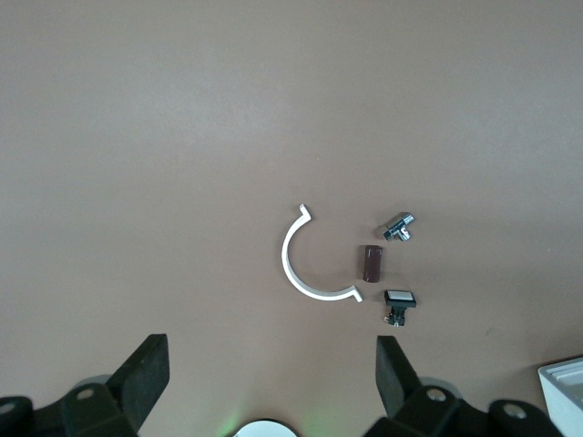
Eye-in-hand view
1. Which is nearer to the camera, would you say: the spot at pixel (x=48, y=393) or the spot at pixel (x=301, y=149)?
the spot at pixel (x=301, y=149)
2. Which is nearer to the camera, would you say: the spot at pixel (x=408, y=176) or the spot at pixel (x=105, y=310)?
the spot at pixel (x=408, y=176)
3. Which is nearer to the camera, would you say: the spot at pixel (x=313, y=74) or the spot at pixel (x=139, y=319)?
the spot at pixel (x=313, y=74)
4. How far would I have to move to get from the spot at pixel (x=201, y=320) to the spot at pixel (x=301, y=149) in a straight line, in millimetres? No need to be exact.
roughly 374 mm
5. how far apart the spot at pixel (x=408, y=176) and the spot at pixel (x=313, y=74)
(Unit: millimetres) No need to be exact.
roughly 233 mm
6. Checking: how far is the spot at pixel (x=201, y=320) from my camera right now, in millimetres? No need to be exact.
roughly 680 mm
